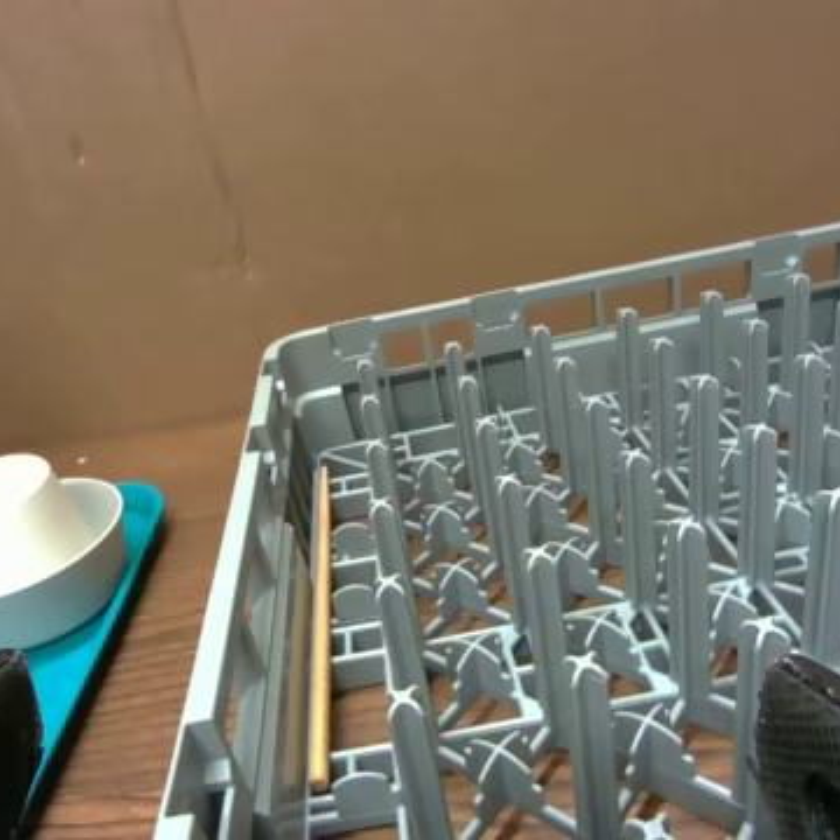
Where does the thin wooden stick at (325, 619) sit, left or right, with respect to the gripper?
Left.
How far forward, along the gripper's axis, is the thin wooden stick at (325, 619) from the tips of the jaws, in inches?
8.6 in.
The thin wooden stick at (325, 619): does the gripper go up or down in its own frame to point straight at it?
Down.
